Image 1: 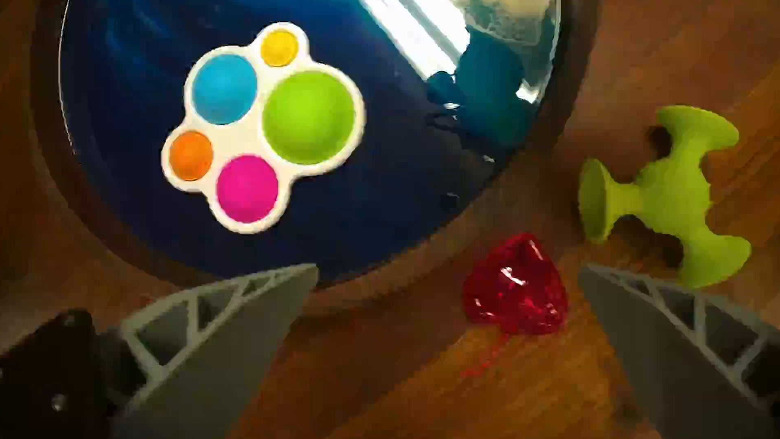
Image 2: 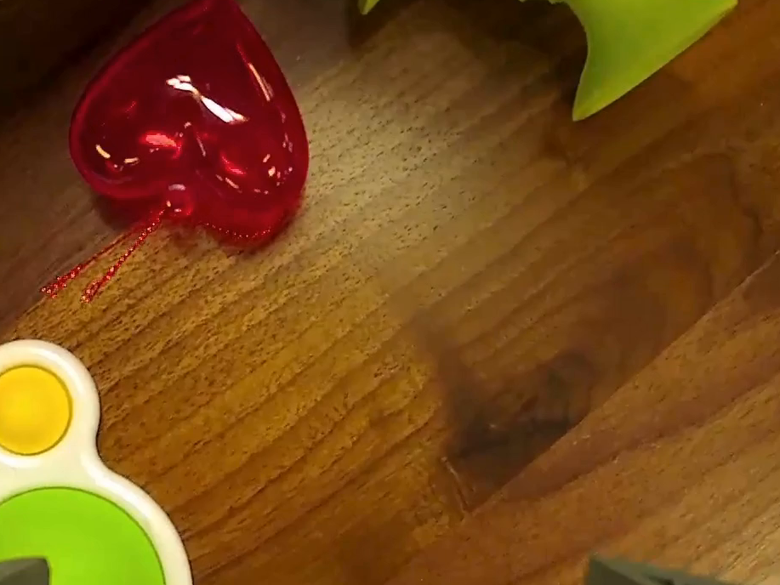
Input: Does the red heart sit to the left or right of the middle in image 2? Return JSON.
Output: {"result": "left"}
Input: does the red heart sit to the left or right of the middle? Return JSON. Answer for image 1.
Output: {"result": "right"}
